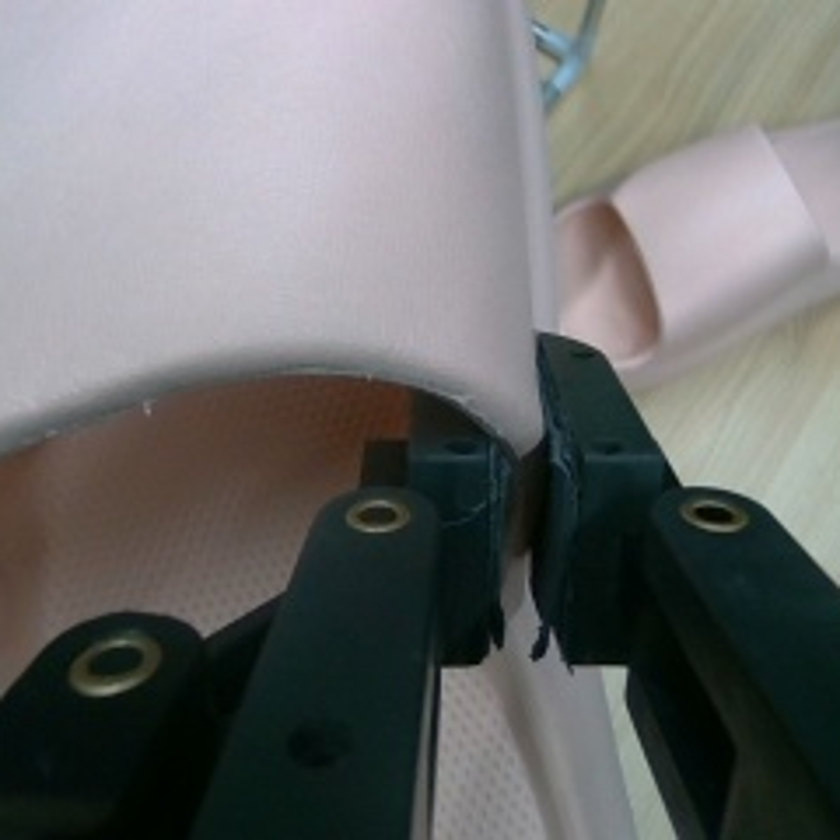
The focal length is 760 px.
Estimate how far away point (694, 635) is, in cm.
6.7
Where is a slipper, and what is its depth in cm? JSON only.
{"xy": [764, 222], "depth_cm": 32.8}
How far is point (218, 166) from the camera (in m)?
0.092
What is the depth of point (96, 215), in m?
0.091
